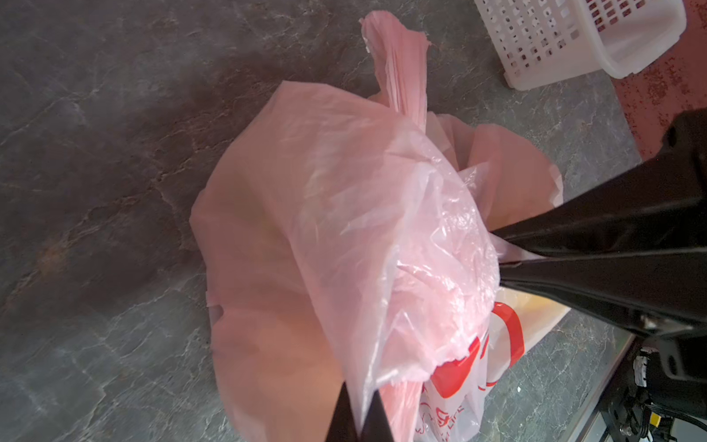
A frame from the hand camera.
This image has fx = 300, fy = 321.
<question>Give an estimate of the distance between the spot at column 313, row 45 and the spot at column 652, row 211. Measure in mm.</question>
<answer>About 249 mm.</answer>
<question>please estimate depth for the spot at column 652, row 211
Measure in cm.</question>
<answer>About 10.7 cm.</answer>
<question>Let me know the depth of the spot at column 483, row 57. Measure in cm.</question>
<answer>About 35.4 cm.</answer>
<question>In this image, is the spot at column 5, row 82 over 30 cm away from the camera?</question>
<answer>No.</answer>
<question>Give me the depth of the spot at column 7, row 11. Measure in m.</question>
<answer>About 0.175 m.</answer>
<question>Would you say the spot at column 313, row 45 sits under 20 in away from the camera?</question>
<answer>Yes.</answer>
